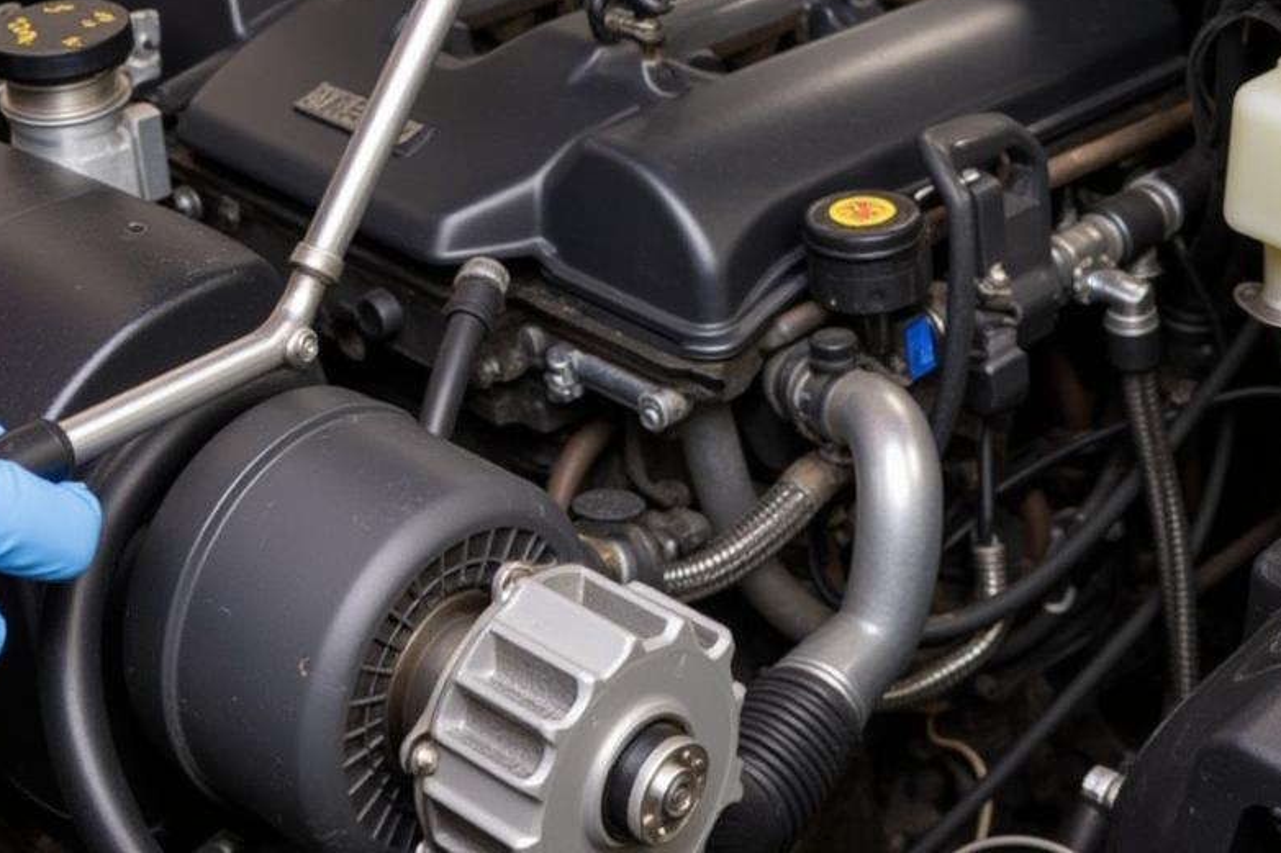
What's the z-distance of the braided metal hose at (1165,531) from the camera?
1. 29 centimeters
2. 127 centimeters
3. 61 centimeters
2
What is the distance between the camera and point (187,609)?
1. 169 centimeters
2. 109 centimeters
2
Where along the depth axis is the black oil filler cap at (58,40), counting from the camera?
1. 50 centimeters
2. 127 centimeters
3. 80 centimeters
2
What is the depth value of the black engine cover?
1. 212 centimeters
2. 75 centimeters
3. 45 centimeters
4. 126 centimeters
4
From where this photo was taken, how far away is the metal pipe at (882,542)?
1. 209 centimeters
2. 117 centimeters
2
